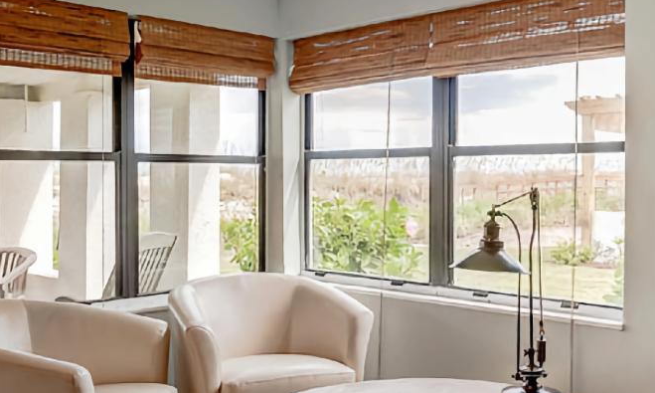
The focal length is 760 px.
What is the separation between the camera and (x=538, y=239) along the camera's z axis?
3.33 m

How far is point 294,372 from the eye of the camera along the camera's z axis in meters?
3.35

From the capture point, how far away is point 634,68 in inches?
114

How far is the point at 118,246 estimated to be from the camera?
4.02 metres

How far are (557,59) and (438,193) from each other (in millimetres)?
965

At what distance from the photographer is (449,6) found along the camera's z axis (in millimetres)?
3653

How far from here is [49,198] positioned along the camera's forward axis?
381cm

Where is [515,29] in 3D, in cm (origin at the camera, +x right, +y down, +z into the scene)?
(85, -75, 339)

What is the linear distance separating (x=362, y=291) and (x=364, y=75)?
1.16 meters

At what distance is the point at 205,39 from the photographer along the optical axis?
4246mm

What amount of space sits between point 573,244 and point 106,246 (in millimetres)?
2309

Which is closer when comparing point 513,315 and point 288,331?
point 513,315

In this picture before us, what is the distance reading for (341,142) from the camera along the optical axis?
14.5 feet

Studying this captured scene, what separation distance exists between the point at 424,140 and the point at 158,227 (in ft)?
4.90

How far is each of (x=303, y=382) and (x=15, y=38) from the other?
6.54ft

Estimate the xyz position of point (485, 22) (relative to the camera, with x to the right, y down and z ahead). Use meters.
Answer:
(0.74, -0.80, 3.53)

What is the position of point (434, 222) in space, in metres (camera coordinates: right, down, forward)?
(0.56, 0.14, 3.90)

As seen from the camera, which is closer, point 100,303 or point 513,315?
point 513,315

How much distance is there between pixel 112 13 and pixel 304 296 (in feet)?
5.52

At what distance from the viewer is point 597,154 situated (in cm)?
315
